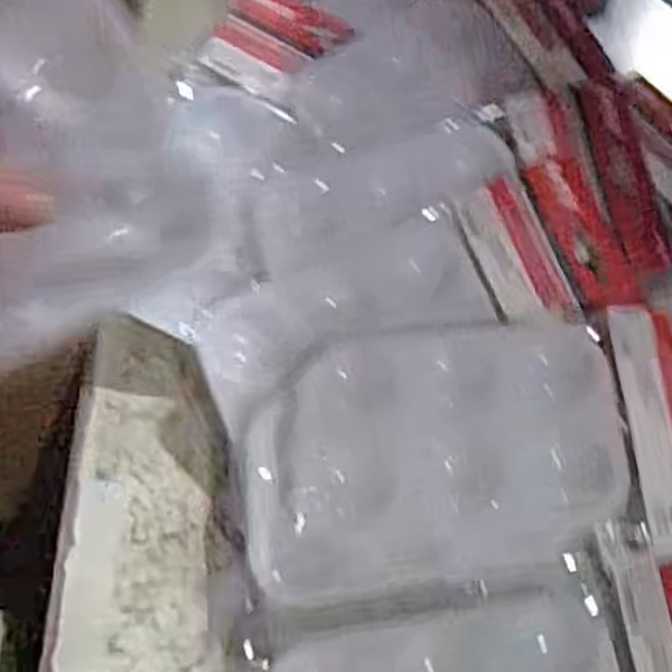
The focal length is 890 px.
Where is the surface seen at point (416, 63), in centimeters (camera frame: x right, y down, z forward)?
(4.0, -13.8, 43.9)

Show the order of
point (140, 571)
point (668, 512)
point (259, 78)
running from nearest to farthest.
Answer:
1. point (668, 512)
2. point (140, 571)
3. point (259, 78)

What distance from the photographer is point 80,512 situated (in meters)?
0.419

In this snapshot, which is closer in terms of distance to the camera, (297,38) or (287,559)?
(287,559)

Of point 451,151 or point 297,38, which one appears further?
point 297,38

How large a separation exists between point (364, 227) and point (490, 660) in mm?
190

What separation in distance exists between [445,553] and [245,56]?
0.271 m

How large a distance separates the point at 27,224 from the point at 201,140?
0.631 ft

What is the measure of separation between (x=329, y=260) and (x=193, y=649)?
166 mm

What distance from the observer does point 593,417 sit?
0.339 m

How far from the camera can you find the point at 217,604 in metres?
0.383

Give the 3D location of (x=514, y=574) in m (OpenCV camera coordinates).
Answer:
(0.066, 0.087, 0.332)

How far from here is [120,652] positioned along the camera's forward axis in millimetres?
385

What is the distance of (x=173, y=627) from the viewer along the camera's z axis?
38.4cm

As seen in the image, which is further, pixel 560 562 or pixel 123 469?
pixel 123 469

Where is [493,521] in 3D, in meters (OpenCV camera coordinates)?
(0.060, 0.069, 0.337)

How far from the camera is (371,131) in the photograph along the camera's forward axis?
43.0 centimetres

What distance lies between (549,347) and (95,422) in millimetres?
215

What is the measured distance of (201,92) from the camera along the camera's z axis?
0.456 meters

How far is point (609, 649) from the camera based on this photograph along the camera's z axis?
0.322 metres

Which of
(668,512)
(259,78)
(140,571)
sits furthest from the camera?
(259,78)

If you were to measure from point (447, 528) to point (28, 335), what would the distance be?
161 mm

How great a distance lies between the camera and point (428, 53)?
17.32 inches
